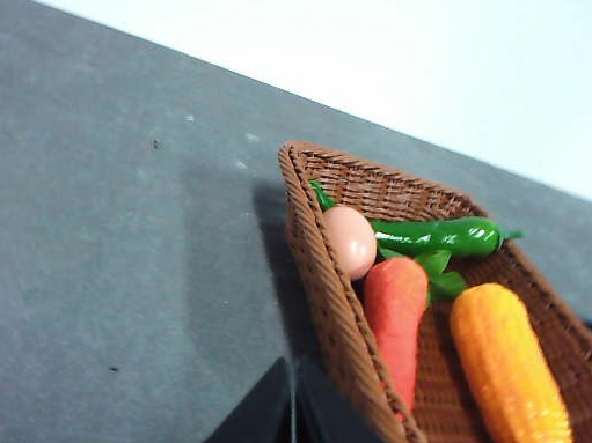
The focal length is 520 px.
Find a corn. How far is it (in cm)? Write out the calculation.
Location: (514, 391)
Opposite edges: (477, 403), (550, 373)
Span in pixels = sqrt((550 - 477)^2 + (403 - 373)^2) = 79 px
Physical span ≈ 4.4 cm
Distance from the camera = focal length * physical span / span in pixels = 520 * 4.4 / 79 = 29.0 cm
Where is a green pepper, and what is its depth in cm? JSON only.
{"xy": [466, 235], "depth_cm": 41.3}
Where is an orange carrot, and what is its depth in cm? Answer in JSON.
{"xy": [396, 283], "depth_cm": 32.7}
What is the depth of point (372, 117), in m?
0.763
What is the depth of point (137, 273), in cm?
31.6
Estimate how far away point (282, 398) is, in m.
0.099
